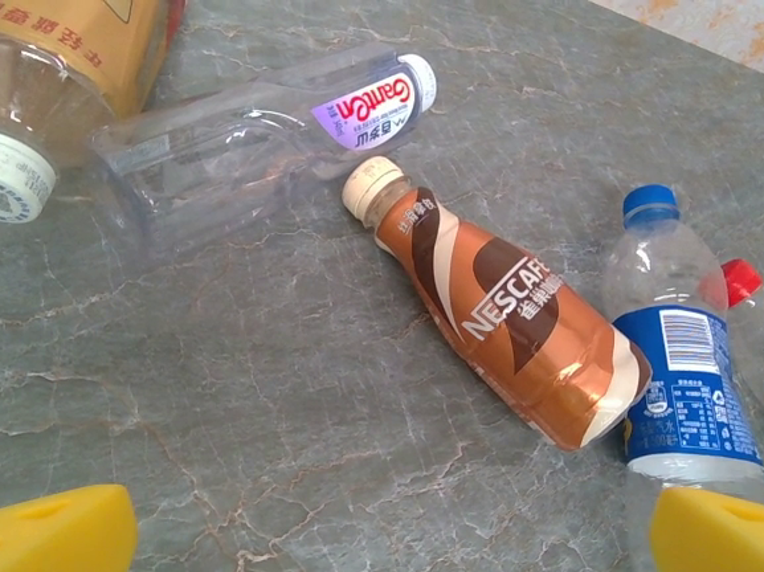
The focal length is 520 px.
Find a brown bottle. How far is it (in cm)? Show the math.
Position in the image: (546, 351)
Edges: (349, 179), (620, 418)
Apparent size = √((620 - 349)² + (418 - 179)²) = 361 px
Real size ≈ 16.1 cm
Distance = focal length × real size / apparent size = 520 × 16.1 / 361 = 23.2 cm
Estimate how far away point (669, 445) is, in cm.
23.6
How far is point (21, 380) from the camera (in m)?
0.188
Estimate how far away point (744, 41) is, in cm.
53.4
